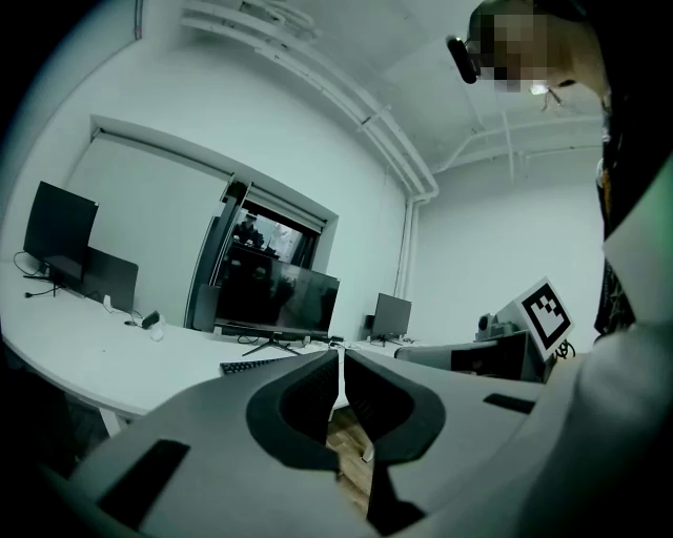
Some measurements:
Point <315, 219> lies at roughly 140 cm from the camera.
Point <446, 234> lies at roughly 191 cm from the camera.
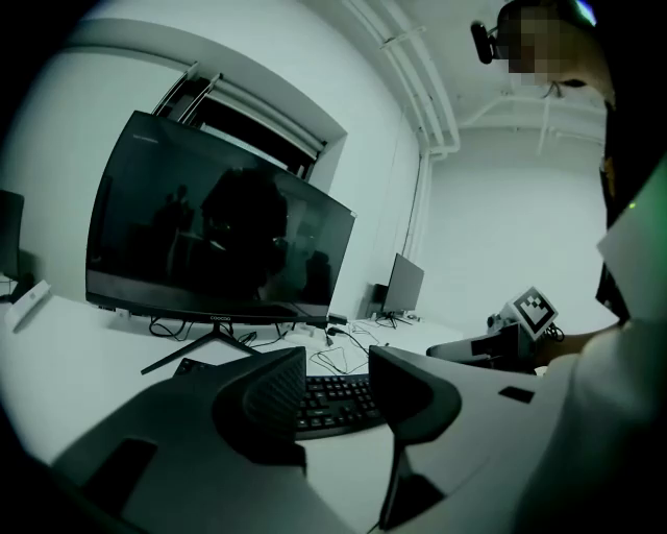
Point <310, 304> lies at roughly 45 cm from the camera.
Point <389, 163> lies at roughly 110 cm from the camera.
